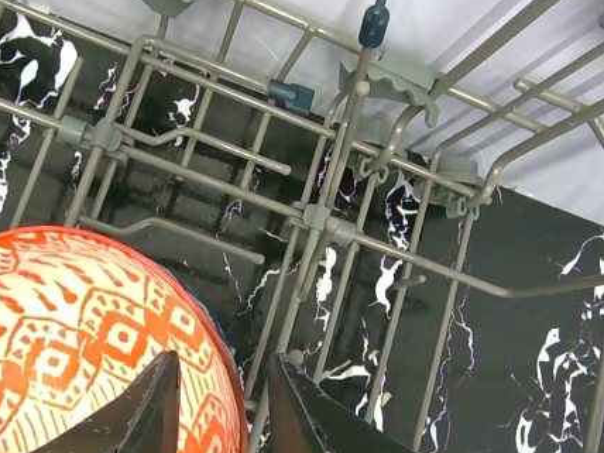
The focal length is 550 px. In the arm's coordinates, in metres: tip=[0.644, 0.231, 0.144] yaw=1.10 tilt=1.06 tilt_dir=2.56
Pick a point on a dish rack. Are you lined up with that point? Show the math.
Dish rack: at (313, 223)
Going straight down, the gripper lands at: (176, 377)
Error right in the picture ≈ 0.056 m
Error up in the picture ≈ 0.067 m
Picture right, in the arm's axes = (cos(yaw), sin(yaw)) = (cos(1.10), sin(1.10)) = (0.454, 0.891)
Picture up, in the arm's axes = (-sin(yaw), cos(yaw)) = (-0.891, 0.454)
Move = error right × picture right + error up × picture up = 0.056 × (0.454, 0.891) + 0.067 × (-0.891, 0.454) = (-0.034, 0.080) m
Target = tip + move = (0.644, 0.231) + (-0.034, 0.080) = (0.610, 0.311) m
Length of the move = √((-0.034)² + 0.080²) = 0.087 m
Lined up (within 0.02 m)? 0.087 ≥ 0.02, so no
